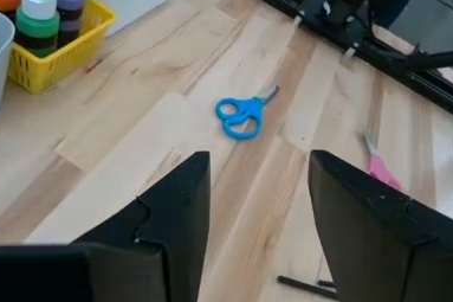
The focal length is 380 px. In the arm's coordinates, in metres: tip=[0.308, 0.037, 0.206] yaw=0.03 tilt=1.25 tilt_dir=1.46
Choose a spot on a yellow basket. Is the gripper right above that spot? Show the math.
Yellow basket: at (34, 71)
Spot straight below the gripper: below the image
Gap right in the image ≈ -0.129 m
Gap up in the image ≈ 0.201 m
Image right, in the arm's axes = (cos(yaw), sin(yaw)) = (cos(0.03), sin(0.03)) = (1.000, 0.030)
Image up, in the arm's axes = (-sin(yaw), cos(yaw)) = (-0.030, 1.000)
Move = gap right × image right + gap up × image up = -0.129 × (1.000, 0.030) + 0.201 × (-0.030, 1.000) = (-0.135, 0.197) m
Goal = tip + move = (0.308, 0.037) + (-0.135, 0.197) = (0.173, 0.234) m
Length of the move = √((-0.135)² + 0.197²) = 0.239 m
Lined up (within 0.02 m)? 0.239 ≥ 0.02, so no
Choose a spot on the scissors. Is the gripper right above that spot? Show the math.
Scissors: at (250, 105)
Spot straight below the gripper: below the image
Gap right in the image ≈ 0.091 m
Gap up in the image ≈ 0.281 m
Image right, in the arm's axes = (cos(yaw), sin(yaw)) = (cos(0.03), sin(0.03)) = (1.000, 0.030)
Image up, in the arm's axes = (-sin(yaw), cos(yaw)) = (-0.030, 1.000)
Move = gap right × image right + gap up × image up = 0.091 × (1.000, 0.030) + 0.281 × (-0.030, 1.000) = (0.083, 0.284) m
Goal = tip + move = (0.308, 0.037) + (0.083, 0.284) = (0.391, 0.321) m
Length of the move = √(0.083² + 0.284²) = 0.296 m
Lined up (within 0.02 m)? 0.296 ≥ 0.02, so no
